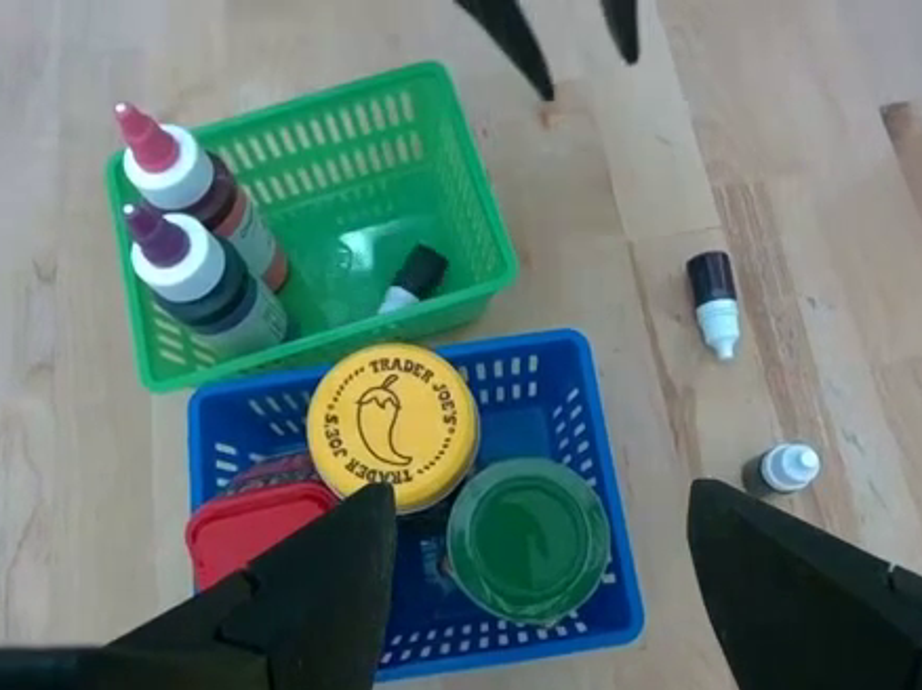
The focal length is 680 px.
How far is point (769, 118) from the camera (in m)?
0.34
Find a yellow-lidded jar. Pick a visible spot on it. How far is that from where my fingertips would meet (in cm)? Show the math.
Where the fingertips would meet: pixel (538, 505), depth ~ 11.0 cm
Yellow-lidded jar: pixel (390, 413), depth ~ 19.5 cm
Forward = object depth - fingertip depth = 19.5 - 11.0 = 8.5 cm
Right of the fingertips ~ -3.4 cm
Down from the fingertips ~ -1.1 cm
Total distance = sqrt(forward**2 + right**2 + down**2) = sqrt(8.5**2 + (-3.4)**2 + (-1.1)**2) = 9.2 cm
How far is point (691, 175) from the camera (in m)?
0.34
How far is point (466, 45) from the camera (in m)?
0.36
